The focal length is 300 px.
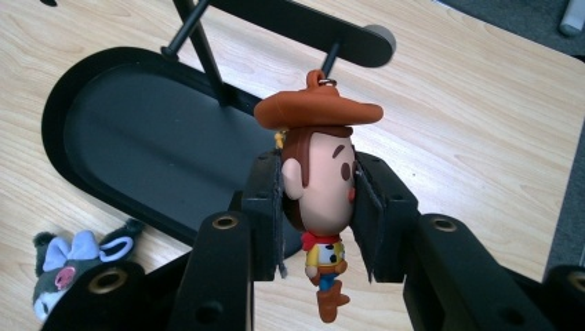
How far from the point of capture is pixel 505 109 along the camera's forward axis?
0.335 metres

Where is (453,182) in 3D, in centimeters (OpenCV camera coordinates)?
(17.1, 1.9, 31.6)

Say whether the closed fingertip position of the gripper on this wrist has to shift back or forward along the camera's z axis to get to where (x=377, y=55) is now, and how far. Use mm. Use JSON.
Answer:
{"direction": "forward", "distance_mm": 29}

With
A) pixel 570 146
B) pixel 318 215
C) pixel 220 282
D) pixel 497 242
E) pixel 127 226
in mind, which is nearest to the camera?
pixel 220 282

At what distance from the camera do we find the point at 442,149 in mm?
323

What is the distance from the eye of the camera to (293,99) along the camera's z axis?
86 millimetres

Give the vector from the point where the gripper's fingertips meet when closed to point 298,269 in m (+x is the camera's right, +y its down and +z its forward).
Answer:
(-0.002, 0.096, 0.183)

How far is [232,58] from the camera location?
339mm

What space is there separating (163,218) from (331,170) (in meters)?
0.256

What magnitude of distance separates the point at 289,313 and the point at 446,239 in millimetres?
257

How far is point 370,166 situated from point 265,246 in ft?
0.132

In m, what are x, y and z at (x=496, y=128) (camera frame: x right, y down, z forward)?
(0.226, -0.040, 0.330)

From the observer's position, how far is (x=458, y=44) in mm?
349

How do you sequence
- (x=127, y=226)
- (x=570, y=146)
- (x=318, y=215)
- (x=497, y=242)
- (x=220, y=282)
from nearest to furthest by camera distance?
(x=220, y=282) → (x=318, y=215) → (x=127, y=226) → (x=497, y=242) → (x=570, y=146)

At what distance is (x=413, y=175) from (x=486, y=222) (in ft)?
0.290

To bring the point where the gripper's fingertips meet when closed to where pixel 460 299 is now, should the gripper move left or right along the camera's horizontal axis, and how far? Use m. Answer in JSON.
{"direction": "right", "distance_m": 0.020}

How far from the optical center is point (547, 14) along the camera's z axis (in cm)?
107.9

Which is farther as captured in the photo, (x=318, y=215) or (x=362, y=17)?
(x=362, y=17)

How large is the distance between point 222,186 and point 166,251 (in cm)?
8.4

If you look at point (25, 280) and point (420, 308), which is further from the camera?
point (25, 280)

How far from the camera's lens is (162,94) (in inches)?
12.73

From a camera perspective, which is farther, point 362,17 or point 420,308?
point 362,17

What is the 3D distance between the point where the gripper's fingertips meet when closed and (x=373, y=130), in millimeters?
232

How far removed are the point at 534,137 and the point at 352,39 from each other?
0.308 m

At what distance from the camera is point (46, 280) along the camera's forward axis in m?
0.249

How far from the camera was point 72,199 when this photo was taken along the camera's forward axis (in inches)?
11.93

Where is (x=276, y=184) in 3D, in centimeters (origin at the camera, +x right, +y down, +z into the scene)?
(-0.4, 0.5, 8.6)
